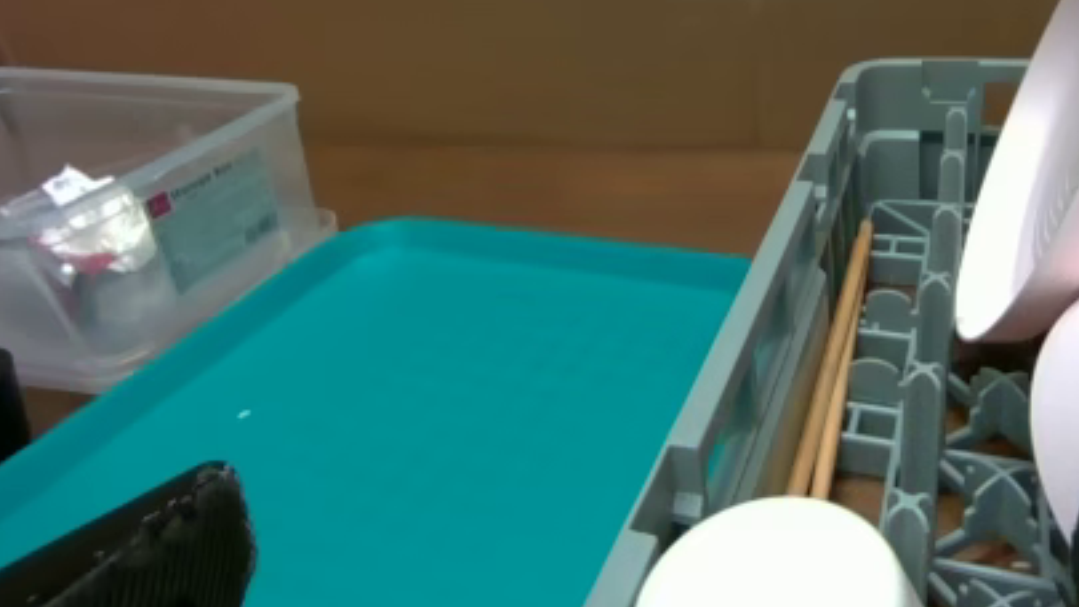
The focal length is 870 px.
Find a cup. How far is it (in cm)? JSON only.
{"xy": [787, 587], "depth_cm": 17.0}
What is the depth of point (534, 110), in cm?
68.3
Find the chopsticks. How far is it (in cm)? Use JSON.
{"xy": [832, 374], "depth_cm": 36.0}
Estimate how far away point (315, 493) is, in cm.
35.9
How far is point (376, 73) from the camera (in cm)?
71.3
